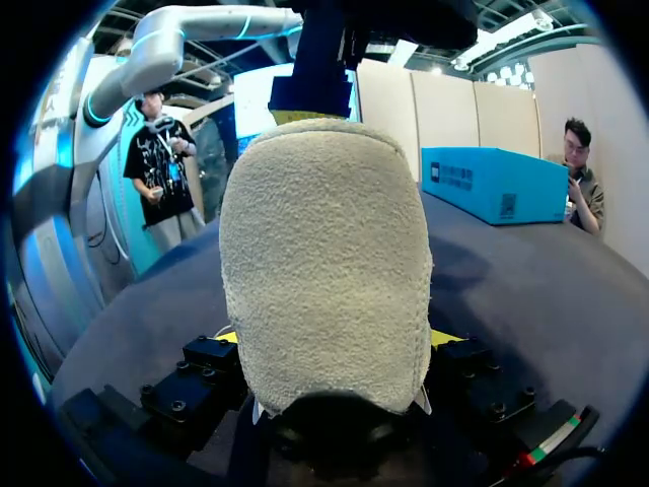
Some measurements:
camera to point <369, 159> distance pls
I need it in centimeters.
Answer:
It's roughly 5.3 cm from the lens.
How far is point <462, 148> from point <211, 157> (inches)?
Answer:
Around 96.2 in.
